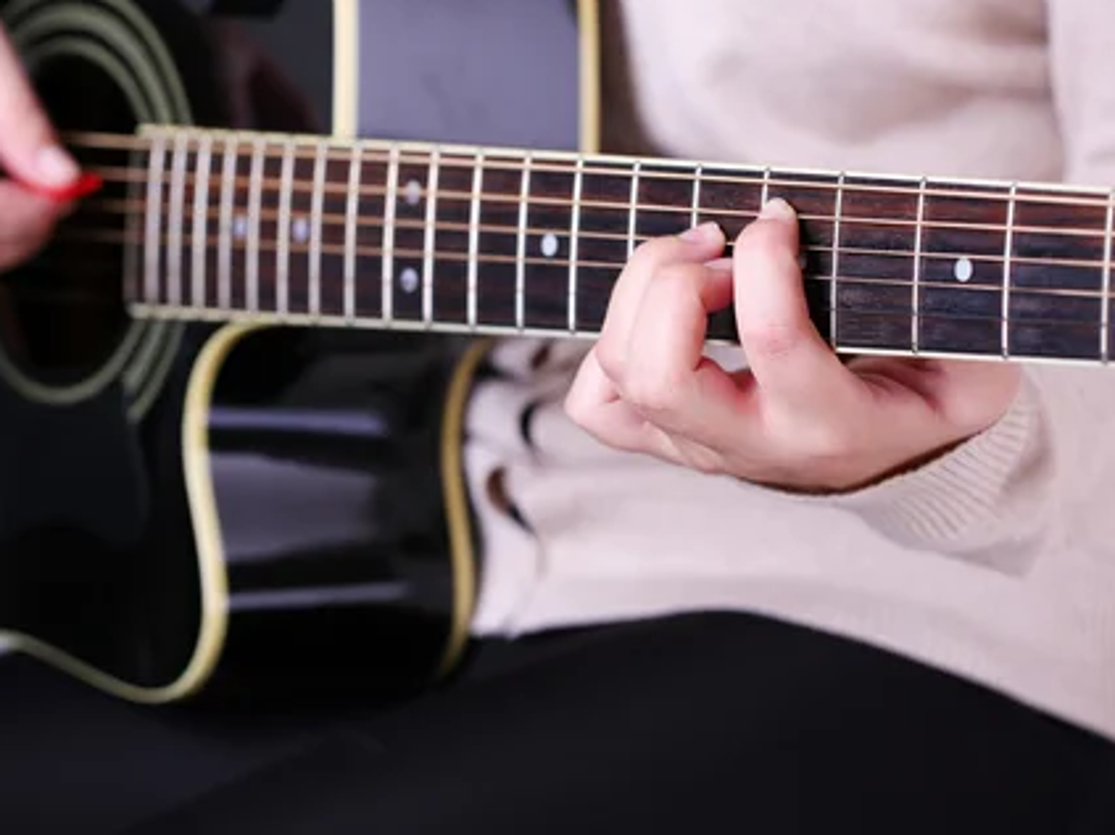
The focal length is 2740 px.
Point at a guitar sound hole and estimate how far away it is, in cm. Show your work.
Pixel: (80, 248)
Opposite edges: (54, 383), (96, 67)
Size in pixels = √((96 − 54)² + (383 − 67)²) = 319 px
Actual size ≈ 10.0 cm
Distance from the camera = focal length × actual size ÷ size in pixels = 2740 × 10.0 ÷ 319 = 85.9 cm
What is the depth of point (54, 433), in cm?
86.9
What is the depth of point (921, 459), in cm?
69.7
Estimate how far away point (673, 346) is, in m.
0.644
